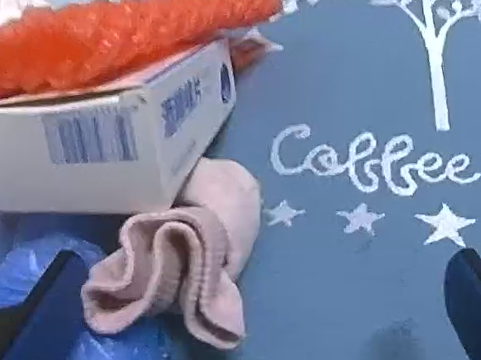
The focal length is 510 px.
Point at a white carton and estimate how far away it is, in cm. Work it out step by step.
Location: (121, 145)
Edge pixels: (94, 89), (127, 213)
Size in pixels = √((127 − 94)² + (213 − 89)²) = 128 px
Physical size ≈ 3.1 cm
Distance from the camera = focal length × physical size / size in pixels = 510 × 3.1 / 128 = 12.4 cm
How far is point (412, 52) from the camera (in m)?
0.233
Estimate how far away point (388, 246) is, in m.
0.160
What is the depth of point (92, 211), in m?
0.120
